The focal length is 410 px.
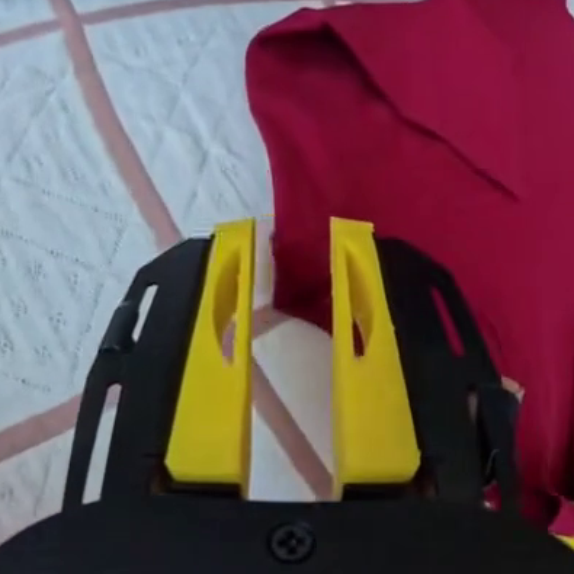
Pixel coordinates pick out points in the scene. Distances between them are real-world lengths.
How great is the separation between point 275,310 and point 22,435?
13.0 centimetres

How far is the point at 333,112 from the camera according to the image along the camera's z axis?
0.225 metres

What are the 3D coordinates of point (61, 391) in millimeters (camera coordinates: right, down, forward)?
(-95, 47, 157)

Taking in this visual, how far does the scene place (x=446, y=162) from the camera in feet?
0.847

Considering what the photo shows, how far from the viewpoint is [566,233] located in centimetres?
31.1

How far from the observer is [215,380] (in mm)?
79

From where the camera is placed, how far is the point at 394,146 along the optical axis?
0.240m

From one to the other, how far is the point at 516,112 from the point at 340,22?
20.2 cm

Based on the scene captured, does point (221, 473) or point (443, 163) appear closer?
point (221, 473)

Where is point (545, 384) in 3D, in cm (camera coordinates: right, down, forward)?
(19.1, 7.7, 26.7)

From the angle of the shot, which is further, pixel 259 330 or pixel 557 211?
pixel 557 211

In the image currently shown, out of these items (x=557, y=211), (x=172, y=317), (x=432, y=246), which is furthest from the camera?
(x=557, y=211)

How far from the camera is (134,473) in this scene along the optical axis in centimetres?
6.4

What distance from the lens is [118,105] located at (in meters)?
0.183

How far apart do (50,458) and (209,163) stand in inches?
6.25

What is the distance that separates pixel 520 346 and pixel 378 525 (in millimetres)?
257

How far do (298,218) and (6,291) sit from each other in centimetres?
13.9

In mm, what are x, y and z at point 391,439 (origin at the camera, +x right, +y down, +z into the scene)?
(19, 28, 70)

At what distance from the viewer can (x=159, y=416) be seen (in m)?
0.072

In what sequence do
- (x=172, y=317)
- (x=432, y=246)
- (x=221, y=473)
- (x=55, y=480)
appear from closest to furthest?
(x=221, y=473) < (x=172, y=317) < (x=55, y=480) < (x=432, y=246)

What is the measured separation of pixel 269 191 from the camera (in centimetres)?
21.1

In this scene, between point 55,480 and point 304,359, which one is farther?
point 304,359

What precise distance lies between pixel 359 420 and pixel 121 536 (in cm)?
4.5
